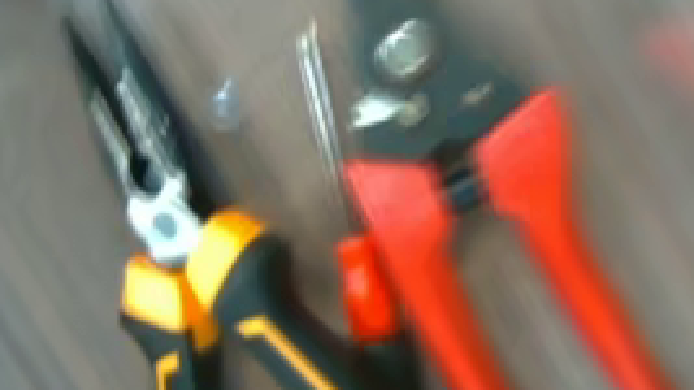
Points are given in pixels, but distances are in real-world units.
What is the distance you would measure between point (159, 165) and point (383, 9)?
0.063m

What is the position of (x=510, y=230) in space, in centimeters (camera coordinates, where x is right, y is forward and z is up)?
(4.0, 20.5, -0.9)

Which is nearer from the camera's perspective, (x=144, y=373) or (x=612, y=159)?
(x=612, y=159)

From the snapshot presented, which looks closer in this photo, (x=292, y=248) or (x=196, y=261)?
(x=196, y=261)

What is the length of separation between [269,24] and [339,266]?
0.203 feet

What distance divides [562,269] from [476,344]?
1.11 inches

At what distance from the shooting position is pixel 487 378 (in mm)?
203

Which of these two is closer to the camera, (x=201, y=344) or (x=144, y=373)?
(x=201, y=344)

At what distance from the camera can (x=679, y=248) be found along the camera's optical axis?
0.656 feet

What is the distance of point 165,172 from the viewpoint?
7.75 inches

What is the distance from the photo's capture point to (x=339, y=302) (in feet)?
0.701

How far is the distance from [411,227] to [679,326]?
0.072 meters

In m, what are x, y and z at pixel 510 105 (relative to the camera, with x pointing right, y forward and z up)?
(0.037, 0.189, 0.020)

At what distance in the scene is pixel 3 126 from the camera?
8.58 inches

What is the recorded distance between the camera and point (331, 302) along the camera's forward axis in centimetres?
21.4

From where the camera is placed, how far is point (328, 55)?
20.4cm

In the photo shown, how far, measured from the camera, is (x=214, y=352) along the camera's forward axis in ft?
0.661

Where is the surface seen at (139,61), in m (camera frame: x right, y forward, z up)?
(-0.050, 0.206, 0.032)

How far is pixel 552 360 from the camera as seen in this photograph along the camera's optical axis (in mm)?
209

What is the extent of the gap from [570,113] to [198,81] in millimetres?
91

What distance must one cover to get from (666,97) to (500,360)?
0.249 feet
